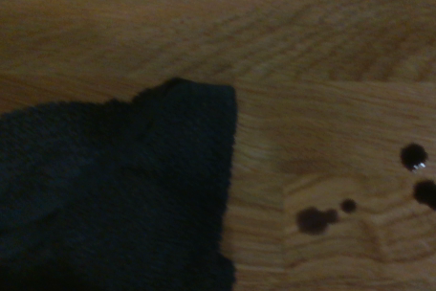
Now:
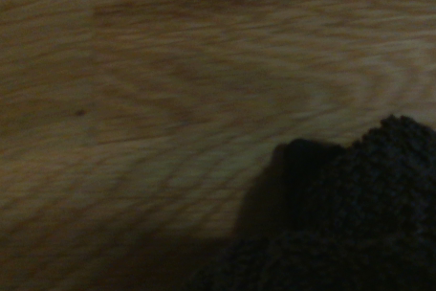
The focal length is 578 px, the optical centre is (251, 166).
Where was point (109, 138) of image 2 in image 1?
out of view
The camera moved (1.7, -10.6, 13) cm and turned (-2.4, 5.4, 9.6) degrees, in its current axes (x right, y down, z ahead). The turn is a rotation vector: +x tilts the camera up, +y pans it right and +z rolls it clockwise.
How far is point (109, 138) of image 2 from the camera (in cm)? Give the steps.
Match in image 1: out of view, so can't triangulate
Estimated depth ≈ 18.9 cm
